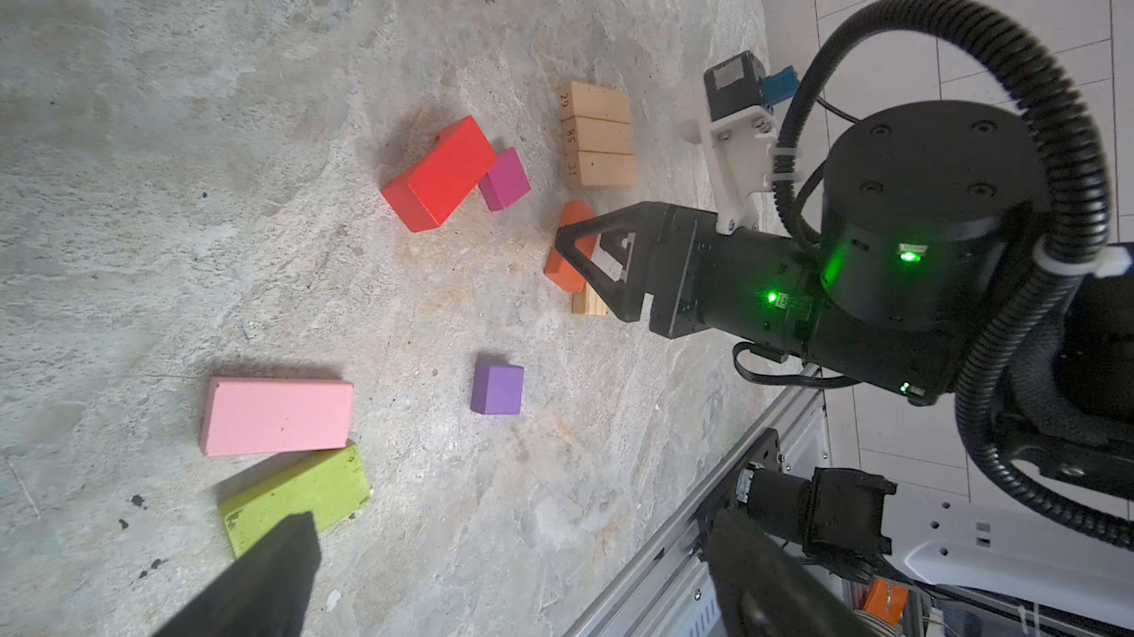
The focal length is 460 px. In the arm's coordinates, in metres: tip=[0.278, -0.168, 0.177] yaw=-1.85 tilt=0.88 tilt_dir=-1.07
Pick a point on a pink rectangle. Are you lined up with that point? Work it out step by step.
Pink rectangle: at (264, 415)
Where the gripper would land if lowered vertically: (285, 423)
Gap right in the image ≈ -0.009 m
Gap up in the image ≈ 0.005 m
Image right, in the arm's axes = (cos(yaw), sin(yaw)) = (cos(-1.85), sin(-1.85)) = (-0.276, -0.961)
Image up, in the arm's axes = (-sin(yaw), cos(yaw)) = (0.961, -0.276)
Move = gap right * image right + gap up * image up = -0.009 * (-0.276, -0.961) + 0.005 * (0.961, -0.276) = (0.007, 0.007) m
New position = tip + move = (0.278, -0.168) + (0.007, 0.007) = (0.285, -0.161) m
Length of the move = sqrt(0.007^2 + 0.007^2) = 0.010 m
Lined up (within 0.02 m)? 0.010 < 0.02, so yes
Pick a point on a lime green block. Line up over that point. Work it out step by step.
Lime green block: at (324, 487)
Where the gripper would land if lowered vertically: (285, 423)
Gap right in the image ≈ 0.019 m
Gap up in the image ≈ -0.030 m
Image right, in the arm's axes = (cos(yaw), sin(yaw)) = (cos(-1.85), sin(-1.85)) = (-0.276, -0.961)
Image up, in the arm's axes = (-sin(yaw), cos(yaw)) = (0.961, -0.276)
Move = gap right * image right + gap up * image up = 0.019 * (-0.276, -0.961) + (-0.030) * (0.961, -0.276) = (-0.034, -0.010) m
New position = tip + move = (0.278, -0.168) + (-0.034, -0.010) = (0.244, -0.178) m
Length of the move = sqrt((-0.034)^2 + (-0.010)^2) = 0.035 m
Already lined up (within 0.02 m)? 0.035 >= 0.02, so no
